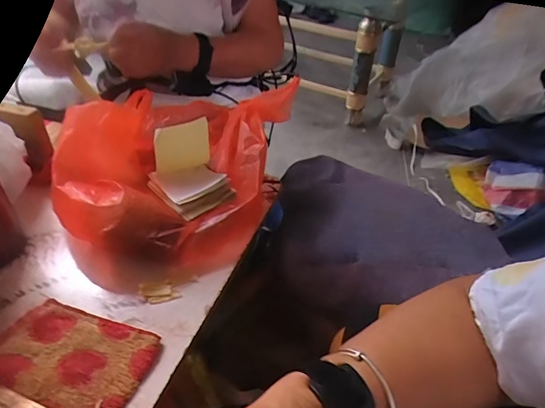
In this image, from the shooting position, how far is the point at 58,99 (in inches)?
30.62

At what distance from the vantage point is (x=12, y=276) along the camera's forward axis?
381 mm

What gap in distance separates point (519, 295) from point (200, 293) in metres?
0.269

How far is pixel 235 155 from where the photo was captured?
0.466m

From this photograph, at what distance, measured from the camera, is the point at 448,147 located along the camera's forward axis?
1392 millimetres

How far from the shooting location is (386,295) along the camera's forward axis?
1.880ft

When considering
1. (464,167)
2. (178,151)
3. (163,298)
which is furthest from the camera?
(464,167)

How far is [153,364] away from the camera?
12.95 inches

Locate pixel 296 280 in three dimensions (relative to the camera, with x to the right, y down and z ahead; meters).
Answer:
(0.037, 0.118, 0.594)

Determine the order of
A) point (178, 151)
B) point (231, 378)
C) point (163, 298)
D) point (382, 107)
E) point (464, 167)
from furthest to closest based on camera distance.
point (382, 107) > point (464, 167) > point (231, 378) > point (178, 151) > point (163, 298)

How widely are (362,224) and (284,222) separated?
0.449ft

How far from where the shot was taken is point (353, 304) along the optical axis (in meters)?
0.581

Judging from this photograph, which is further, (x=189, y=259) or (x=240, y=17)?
(x=240, y=17)

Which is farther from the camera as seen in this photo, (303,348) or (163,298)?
(303,348)

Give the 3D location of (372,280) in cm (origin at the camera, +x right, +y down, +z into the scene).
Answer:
(14.5, 11.0, 56.0)

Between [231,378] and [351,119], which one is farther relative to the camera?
[351,119]

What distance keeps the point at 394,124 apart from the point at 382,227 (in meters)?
1.074

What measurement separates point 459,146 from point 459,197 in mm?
197

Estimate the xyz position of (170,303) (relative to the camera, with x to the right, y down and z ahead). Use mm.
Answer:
(-99, 96, 375)

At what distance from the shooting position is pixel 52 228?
42.7 cm

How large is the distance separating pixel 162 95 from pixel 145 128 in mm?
275

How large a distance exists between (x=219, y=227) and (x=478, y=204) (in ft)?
3.548

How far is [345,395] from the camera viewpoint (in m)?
0.249
